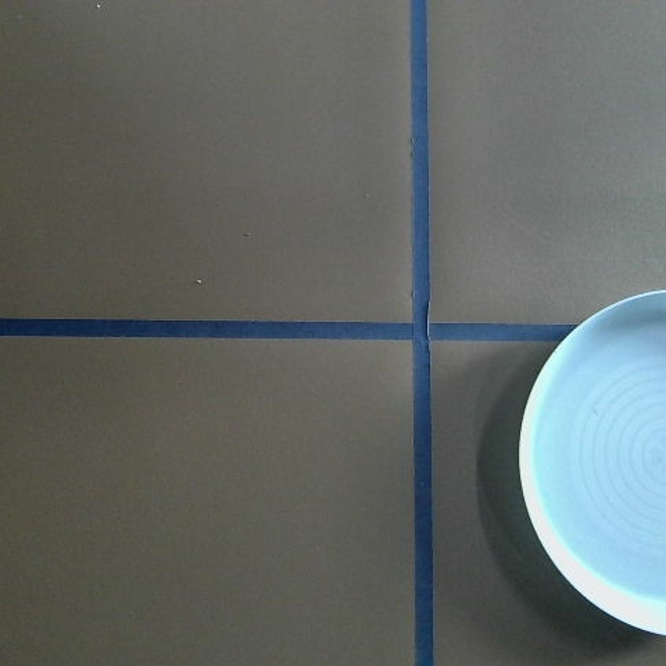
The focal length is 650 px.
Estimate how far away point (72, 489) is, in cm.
36.3
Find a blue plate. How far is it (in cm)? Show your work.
Position in the image: (626, 416)
Edges: (624, 301), (624, 620)
Size in the image = 620 - 301 = 319 px
Physical size ≈ 16.9 cm
Distance = focal length · physical size / size in the image = 650 · 16.9 / 319 = 34.4 cm
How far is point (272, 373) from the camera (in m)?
0.370
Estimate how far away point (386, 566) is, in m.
0.364
